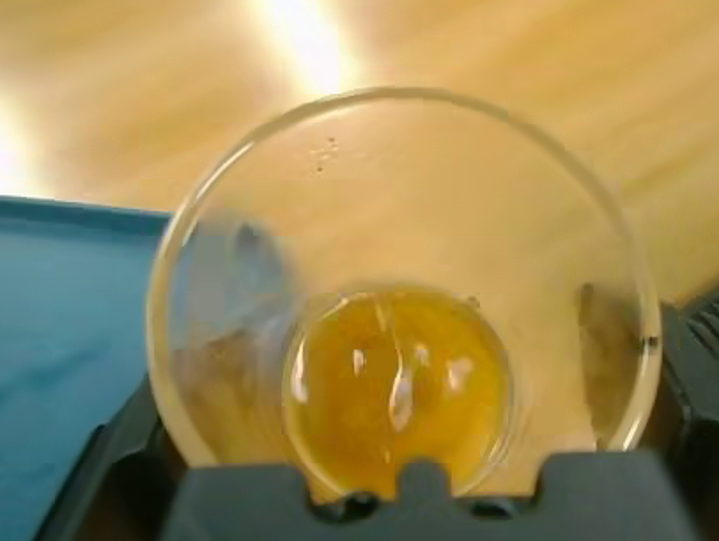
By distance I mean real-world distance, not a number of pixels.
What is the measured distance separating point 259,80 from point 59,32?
96 millimetres

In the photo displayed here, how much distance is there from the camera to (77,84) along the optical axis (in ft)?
0.851

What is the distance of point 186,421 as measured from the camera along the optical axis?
0.083 meters

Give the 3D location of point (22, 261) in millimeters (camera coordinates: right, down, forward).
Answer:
(-130, -2, 218)

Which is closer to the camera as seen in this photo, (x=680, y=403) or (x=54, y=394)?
(x=680, y=403)

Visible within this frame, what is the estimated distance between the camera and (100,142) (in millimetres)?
245

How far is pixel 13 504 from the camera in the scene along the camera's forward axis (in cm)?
17.8

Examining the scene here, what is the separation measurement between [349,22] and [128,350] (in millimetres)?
183

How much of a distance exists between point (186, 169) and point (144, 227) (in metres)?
0.033

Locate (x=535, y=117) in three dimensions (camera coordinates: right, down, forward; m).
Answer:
(0.081, -0.069, 0.249)

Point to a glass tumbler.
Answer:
(404,277)

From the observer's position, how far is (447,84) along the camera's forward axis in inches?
10.16

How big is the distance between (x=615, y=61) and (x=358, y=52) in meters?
0.124

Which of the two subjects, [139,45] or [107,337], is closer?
[107,337]

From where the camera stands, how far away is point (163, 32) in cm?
27.2

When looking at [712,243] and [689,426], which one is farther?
[712,243]

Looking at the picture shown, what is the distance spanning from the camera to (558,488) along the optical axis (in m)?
0.051

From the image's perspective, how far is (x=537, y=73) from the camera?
0.260 metres
